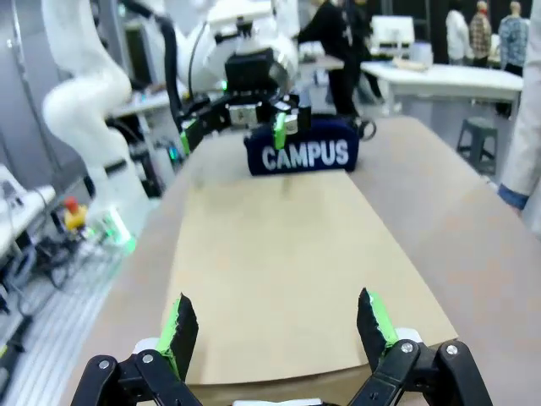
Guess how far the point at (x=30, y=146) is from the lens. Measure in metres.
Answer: The depth is 2.606 metres.
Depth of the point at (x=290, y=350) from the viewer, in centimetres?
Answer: 14.7 centimetres.
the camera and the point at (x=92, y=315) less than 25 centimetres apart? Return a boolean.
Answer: False
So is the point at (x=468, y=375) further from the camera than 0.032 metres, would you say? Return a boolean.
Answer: True
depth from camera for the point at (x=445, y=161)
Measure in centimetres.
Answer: 53.2 centimetres or so.
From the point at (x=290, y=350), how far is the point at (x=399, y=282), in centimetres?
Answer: About 9.5 centimetres apart.
